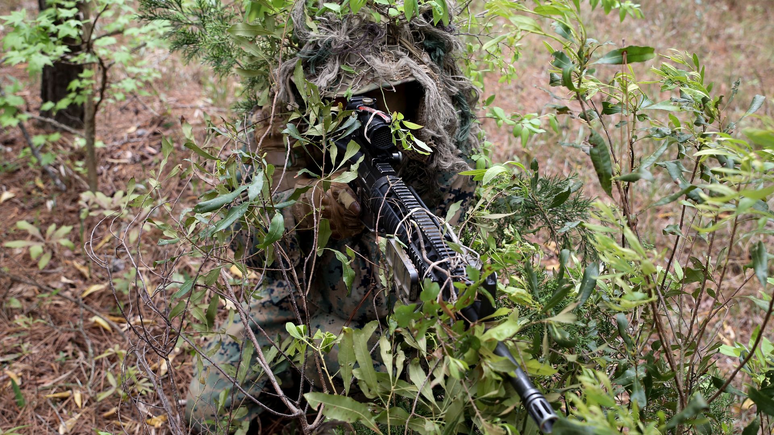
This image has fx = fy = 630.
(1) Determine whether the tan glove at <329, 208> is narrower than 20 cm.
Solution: yes
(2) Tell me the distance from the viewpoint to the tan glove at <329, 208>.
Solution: The depth is 123.3 cm.
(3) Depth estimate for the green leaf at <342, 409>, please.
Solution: The camera is 83.9 cm from the green leaf at <342, 409>.
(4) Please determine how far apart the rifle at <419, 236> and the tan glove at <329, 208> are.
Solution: ~34.3 cm
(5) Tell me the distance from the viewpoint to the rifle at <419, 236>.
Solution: 93.3 cm, roughly.
